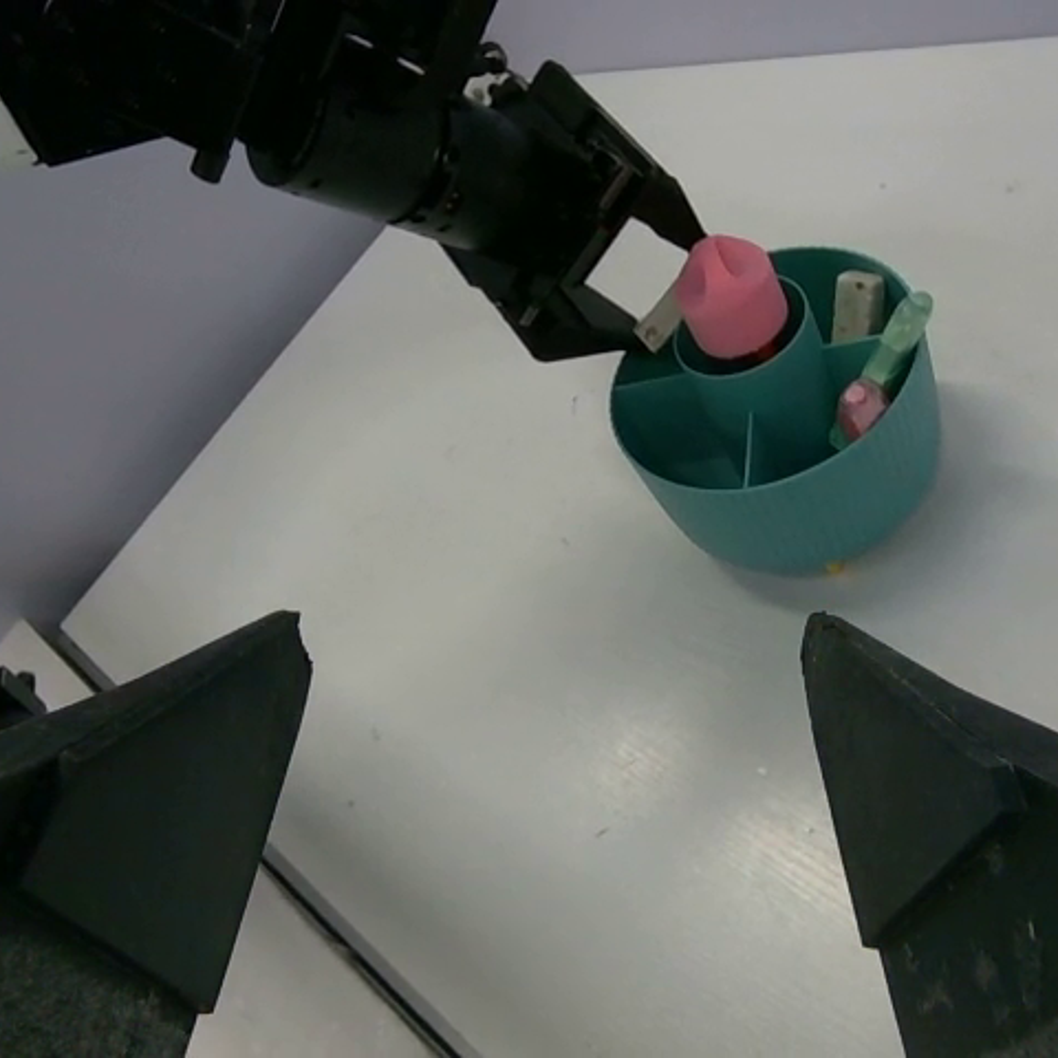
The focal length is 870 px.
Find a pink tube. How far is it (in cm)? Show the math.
Position in the image: (728, 294)
Edge pixels: (705, 239), (756, 354)
Size in pixels = √((756 - 705)² + (354 - 239)²) = 126 px
Actual size ≈ 5.1 cm
Distance from the camera = focal length · actual size / size in pixels = 870 · 5.1 / 126 = 35.2 cm
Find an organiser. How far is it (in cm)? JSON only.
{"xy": [829, 497], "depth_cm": 36.5}
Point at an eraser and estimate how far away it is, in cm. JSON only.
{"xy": [856, 305], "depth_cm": 40.5}
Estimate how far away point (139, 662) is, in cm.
64.9
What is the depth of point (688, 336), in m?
0.39
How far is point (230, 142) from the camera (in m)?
0.27
